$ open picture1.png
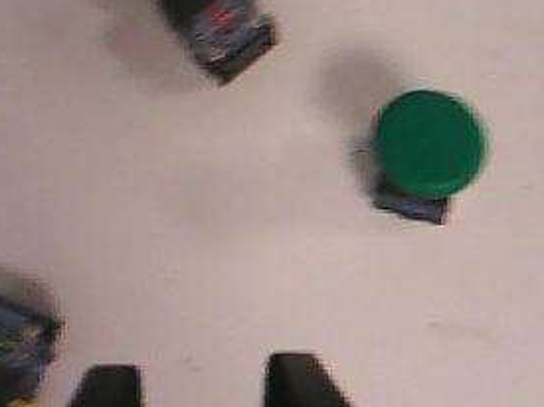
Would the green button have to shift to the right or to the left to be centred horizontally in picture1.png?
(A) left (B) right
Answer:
A
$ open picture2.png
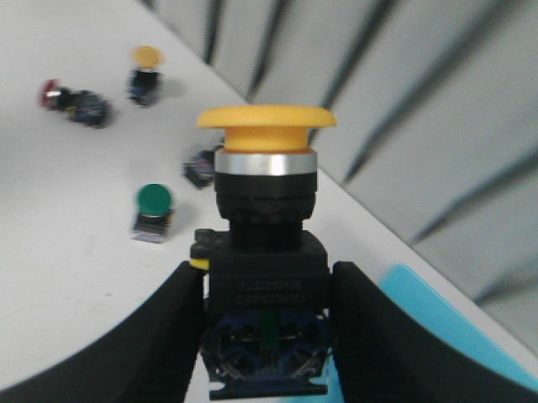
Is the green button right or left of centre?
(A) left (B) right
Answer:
A
